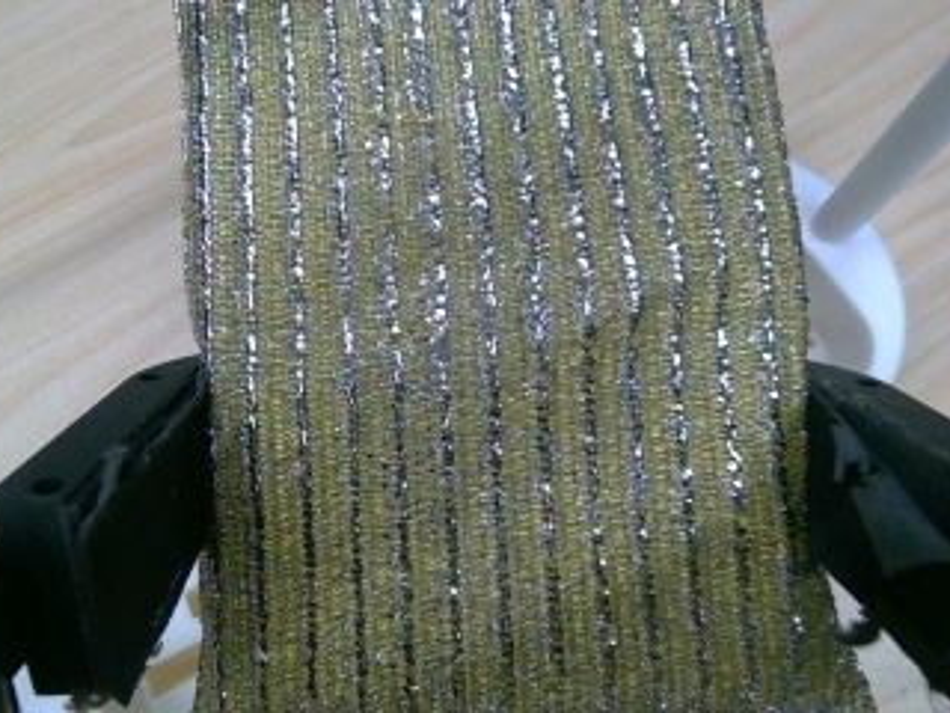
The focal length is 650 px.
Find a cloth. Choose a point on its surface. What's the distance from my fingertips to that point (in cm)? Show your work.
Where the fingertips would meet: pixel (497, 399), depth ≈ 11.4 cm
Cloth: pixel (497, 286), depth ≈ 8.2 cm
Ahead = object depth - fingertip depth = 8.2 - 11.4 = -3.2 cm
Right of the fingertips ≈ -0.3 cm
Down from the fingertips ≈ -1.6 cm
Straight-line distance = √(ahead² + right² + down²) = √((-3.2)² + (-0.3)² + (-1.6)²) = 3.6 cm
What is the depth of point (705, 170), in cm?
8.3
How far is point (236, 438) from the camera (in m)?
0.081
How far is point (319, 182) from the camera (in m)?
0.083
